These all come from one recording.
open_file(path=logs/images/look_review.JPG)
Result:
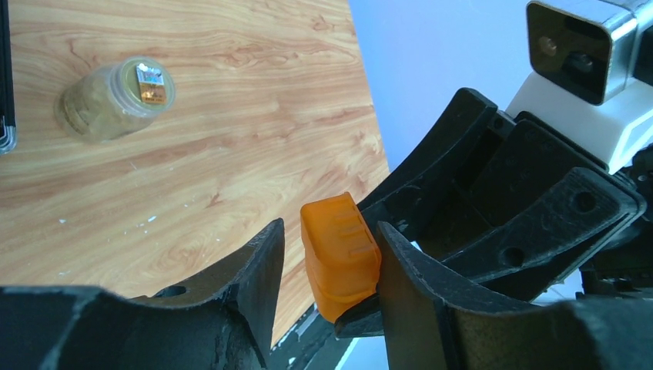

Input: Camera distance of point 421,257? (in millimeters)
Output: around 102 millimetres
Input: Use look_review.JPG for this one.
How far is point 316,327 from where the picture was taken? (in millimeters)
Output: around 502 millimetres
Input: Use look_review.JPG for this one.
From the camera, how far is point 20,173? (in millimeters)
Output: around 238 millimetres
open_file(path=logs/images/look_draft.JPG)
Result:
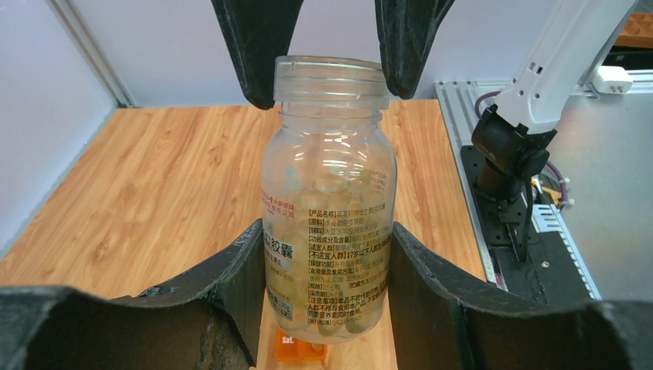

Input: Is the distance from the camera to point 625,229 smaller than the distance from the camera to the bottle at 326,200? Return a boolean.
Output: false
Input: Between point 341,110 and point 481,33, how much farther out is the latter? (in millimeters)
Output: around 550 millimetres
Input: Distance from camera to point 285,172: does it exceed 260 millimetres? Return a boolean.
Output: false
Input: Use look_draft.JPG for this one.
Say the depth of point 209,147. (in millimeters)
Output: around 637 millimetres
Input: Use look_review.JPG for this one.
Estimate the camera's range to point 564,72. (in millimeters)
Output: around 146 millimetres
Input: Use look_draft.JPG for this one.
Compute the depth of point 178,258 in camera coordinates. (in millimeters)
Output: around 480 millimetres
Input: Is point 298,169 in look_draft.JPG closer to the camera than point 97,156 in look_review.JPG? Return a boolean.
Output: true
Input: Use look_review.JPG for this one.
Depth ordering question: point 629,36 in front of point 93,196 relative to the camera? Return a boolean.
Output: true
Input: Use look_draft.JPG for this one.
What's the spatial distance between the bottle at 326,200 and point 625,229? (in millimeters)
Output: around 553 millimetres
